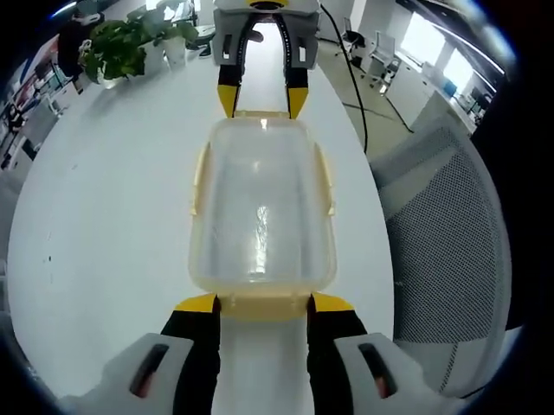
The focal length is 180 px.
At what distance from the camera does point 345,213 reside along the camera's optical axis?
232 millimetres

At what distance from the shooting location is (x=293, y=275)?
18.0 cm

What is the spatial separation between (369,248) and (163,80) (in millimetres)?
621

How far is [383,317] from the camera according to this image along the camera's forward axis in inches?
6.87

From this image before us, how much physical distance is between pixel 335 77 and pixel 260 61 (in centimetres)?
252.5

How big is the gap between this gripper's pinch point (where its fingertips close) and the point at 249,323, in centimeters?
8.5

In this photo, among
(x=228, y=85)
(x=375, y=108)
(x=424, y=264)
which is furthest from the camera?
(x=375, y=108)

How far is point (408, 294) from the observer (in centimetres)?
19.7

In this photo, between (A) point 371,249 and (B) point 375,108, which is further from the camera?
(B) point 375,108

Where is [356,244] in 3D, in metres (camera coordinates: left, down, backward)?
(-0.109, 0.045, -0.215)

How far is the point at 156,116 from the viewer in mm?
285

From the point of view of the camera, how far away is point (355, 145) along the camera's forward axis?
0.29m

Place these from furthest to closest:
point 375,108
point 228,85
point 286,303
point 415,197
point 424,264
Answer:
point 375,108, point 415,197, point 424,264, point 228,85, point 286,303

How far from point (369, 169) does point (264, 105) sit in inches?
8.82

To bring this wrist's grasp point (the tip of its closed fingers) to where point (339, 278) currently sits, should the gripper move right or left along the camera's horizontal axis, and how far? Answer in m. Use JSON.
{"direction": "right", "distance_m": 0.083}

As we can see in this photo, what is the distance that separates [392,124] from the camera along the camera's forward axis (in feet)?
5.97

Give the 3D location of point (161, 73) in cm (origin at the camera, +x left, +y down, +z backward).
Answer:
(35.1, -43.4, -38.1)

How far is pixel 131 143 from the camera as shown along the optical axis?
252 mm

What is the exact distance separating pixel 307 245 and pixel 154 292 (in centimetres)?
18.8

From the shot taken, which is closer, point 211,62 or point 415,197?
point 415,197

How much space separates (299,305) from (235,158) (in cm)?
18.6

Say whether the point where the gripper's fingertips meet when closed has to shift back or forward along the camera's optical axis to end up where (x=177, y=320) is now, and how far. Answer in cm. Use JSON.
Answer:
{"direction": "back", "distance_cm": 5.5}

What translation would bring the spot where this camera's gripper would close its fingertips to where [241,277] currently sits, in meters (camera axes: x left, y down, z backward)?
(0.027, 0.018, -0.051)

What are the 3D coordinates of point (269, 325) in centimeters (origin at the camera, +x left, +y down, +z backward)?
(0.2, 12.4, -16.7)

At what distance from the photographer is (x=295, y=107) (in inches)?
6.95

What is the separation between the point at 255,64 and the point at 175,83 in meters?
0.23

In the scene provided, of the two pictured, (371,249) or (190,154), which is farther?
(190,154)
